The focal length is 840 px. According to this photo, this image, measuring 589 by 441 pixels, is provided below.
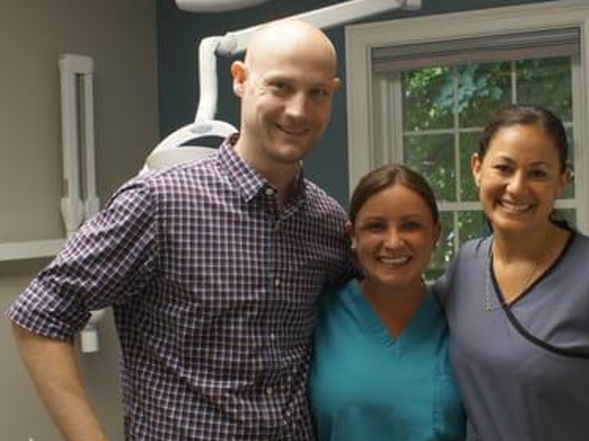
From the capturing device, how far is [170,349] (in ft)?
4.55

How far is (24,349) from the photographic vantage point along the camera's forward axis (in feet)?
4.28

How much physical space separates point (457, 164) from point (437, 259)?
1.40 ft

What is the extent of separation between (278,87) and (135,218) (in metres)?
0.32

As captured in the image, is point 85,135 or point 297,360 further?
point 85,135

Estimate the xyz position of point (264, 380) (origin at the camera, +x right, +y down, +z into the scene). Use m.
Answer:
(-0.05, 0.26, 1.40)

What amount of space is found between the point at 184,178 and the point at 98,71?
95.3 inches

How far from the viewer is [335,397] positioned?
4.61 ft

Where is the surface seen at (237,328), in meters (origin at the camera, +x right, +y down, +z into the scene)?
(-0.09, 0.18, 1.39)

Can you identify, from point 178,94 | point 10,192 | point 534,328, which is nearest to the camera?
point 534,328

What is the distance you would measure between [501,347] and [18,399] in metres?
2.46

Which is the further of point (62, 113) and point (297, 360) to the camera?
point (62, 113)

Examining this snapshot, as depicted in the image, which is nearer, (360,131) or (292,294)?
(292,294)

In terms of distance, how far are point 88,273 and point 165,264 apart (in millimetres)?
124

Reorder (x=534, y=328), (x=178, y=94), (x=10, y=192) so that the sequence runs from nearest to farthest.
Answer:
1. (x=534, y=328)
2. (x=10, y=192)
3. (x=178, y=94)

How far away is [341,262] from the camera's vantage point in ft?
5.13

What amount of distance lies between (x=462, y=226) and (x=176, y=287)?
2.32 m

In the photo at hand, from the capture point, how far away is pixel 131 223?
1340 millimetres

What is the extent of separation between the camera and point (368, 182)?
1487 millimetres

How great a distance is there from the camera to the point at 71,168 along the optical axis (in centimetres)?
341

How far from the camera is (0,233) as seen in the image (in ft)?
10.6

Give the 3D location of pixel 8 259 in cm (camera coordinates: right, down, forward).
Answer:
(-103, 14, 313)

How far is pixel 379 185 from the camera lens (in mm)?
1470
